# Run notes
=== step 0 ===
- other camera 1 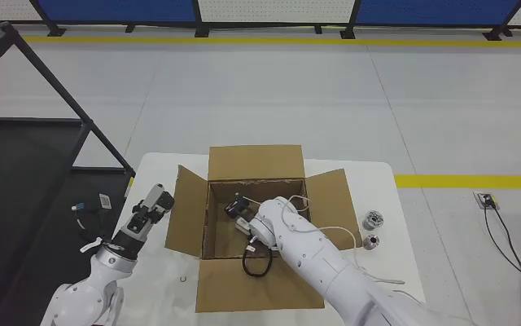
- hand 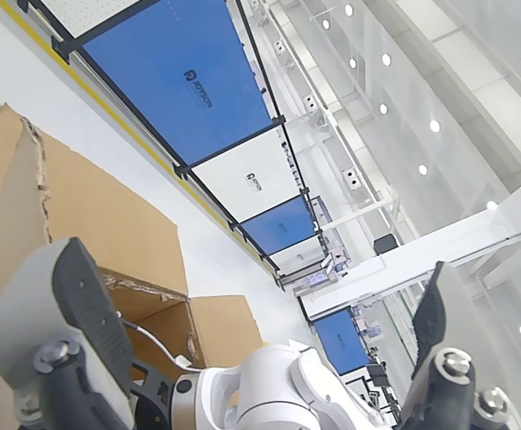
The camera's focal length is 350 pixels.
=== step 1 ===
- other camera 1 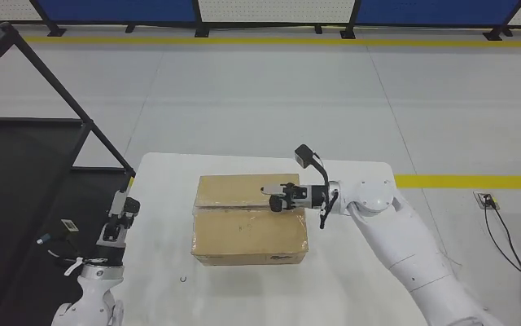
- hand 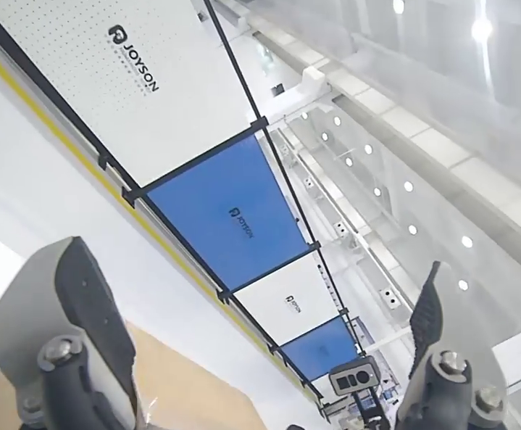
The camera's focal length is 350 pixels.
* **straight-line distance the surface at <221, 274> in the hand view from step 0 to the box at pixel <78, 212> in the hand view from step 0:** 3.07 meters
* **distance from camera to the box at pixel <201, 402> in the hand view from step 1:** 0.36 meters
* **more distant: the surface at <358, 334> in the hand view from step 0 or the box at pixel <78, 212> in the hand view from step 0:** The surface at <358, 334> in the hand view from step 0
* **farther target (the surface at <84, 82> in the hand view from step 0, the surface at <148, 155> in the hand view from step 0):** The surface at <148, 155> in the hand view from step 0
